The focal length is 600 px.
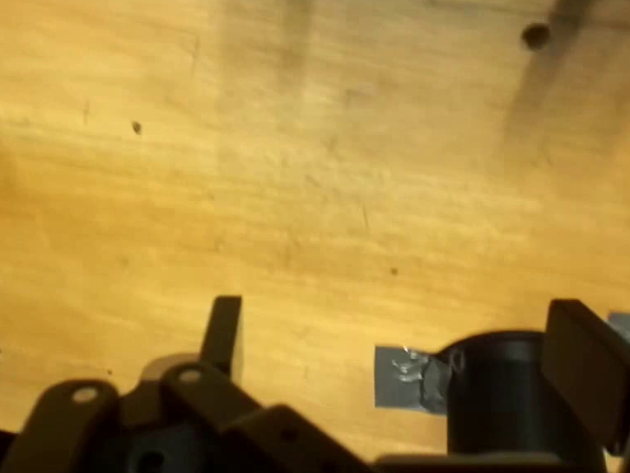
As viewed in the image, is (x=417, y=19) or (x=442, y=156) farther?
(x=442, y=156)

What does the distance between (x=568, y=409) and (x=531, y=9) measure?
0.675 feet

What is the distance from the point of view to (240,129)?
270 millimetres

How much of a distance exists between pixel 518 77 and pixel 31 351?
14.74 inches

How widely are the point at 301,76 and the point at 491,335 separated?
0.18m

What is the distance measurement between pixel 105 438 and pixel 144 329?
0.975 ft

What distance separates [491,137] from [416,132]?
0.03 m

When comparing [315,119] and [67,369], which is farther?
[67,369]

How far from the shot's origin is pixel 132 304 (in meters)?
0.37

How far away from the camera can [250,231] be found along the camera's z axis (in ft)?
1.03

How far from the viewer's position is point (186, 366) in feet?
0.39

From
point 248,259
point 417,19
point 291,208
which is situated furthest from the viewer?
point 248,259

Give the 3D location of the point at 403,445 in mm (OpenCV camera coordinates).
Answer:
(63, 151, 439)

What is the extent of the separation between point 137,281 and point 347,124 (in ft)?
0.56

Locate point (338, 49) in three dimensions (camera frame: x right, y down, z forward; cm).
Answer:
(0.9, -7.2, 23.5)

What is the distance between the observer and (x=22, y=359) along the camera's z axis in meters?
0.44

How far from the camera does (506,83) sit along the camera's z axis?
0.772 ft

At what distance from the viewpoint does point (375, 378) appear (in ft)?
1.27

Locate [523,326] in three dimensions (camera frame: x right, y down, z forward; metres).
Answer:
(0.113, 0.049, 0.334)

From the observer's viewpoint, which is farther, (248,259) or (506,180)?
(248,259)

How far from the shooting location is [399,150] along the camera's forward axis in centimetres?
26.5

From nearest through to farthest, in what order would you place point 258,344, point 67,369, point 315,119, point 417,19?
1. point 417,19
2. point 315,119
3. point 258,344
4. point 67,369

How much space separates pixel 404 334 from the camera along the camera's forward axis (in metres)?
0.35
